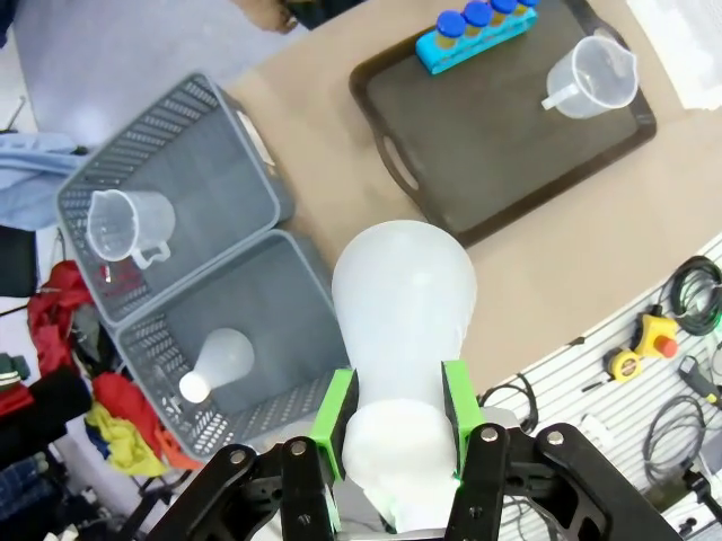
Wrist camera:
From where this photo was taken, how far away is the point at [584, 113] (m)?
0.460 metres
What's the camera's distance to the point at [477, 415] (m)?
0.113 metres
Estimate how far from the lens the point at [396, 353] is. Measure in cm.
14.7 centimetres
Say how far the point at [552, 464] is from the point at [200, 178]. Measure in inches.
23.3 inches
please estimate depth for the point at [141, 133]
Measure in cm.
48.3 centimetres
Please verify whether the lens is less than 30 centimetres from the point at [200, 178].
no
